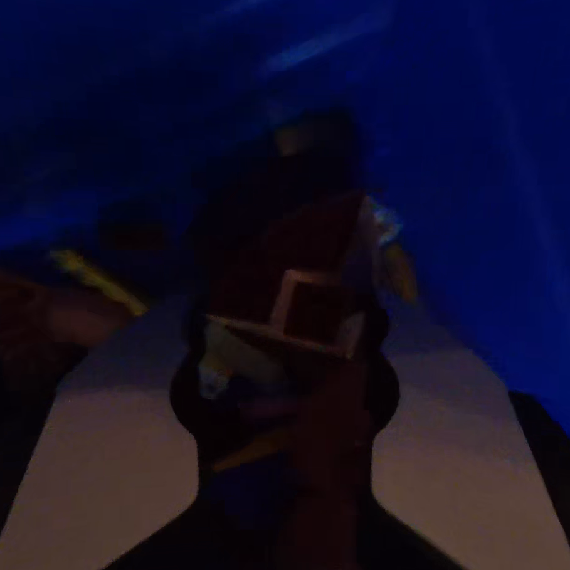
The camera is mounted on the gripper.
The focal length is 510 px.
Q1. Depth reading at the spot at (113, 477)?
[A] 7.3cm
[B] 4.3cm
A1. A

Q2. Quick one: depth of the spot at (370, 469)?
[A] 4.1cm
[B] 2.3cm
[C] 1.3cm
[D] 7.4cm
A2. D

Q3. For this image, is the camera closer to the spot at (499, 111) or not, when compared with the spot at (0, 31)?
[A] No
[B] Yes
A3. A

Q4. Compute the depth of the spot at (438, 362) in camera coordinates.
[A] 1.9cm
[B] 9.7cm
[C] 3.3cm
[D] 5.6cm
A4. B

